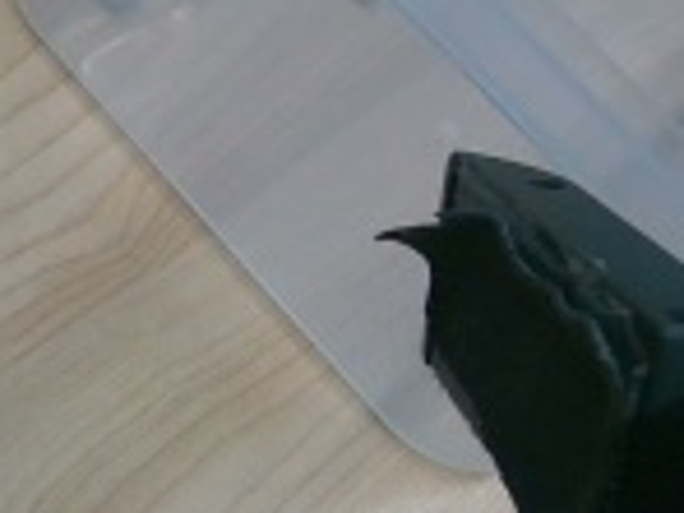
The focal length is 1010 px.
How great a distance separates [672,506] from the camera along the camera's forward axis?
87 mm

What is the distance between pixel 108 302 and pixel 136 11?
6.2 centimetres

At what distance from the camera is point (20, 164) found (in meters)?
0.218

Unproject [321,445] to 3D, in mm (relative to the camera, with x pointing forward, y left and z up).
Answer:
(221, 6, -41)

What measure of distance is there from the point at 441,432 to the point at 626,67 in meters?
0.141

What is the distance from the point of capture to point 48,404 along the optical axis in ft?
0.649

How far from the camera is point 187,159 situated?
22.4 cm

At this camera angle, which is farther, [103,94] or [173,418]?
[103,94]

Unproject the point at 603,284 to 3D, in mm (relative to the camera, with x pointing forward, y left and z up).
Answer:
(89, -20, -2)

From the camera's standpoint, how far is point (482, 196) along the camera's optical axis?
10.7 cm

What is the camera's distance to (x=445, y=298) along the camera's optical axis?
110 millimetres

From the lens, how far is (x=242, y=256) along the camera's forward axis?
0.229m

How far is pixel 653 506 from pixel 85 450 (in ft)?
0.443

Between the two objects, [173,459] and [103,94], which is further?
[103,94]

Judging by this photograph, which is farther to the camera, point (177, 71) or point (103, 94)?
point (103, 94)

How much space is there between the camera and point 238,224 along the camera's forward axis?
0.226m

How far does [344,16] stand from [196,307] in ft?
0.261

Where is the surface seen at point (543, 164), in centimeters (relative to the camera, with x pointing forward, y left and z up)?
(16.0, -2.9, 1.4)

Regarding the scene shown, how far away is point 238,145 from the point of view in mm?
210

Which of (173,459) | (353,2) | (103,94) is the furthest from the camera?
(103,94)

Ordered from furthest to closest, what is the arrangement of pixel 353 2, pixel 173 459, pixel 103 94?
pixel 103 94
pixel 173 459
pixel 353 2
